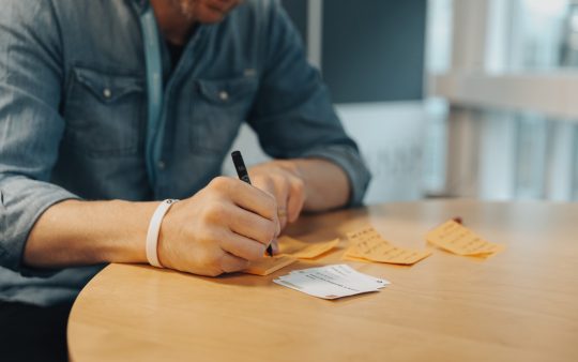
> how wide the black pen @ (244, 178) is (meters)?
0.01
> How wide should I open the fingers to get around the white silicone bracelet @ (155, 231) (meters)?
0.01
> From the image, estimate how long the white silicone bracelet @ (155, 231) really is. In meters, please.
0.07
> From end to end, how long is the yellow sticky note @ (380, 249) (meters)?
0.09
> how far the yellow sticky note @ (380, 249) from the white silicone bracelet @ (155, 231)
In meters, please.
0.26
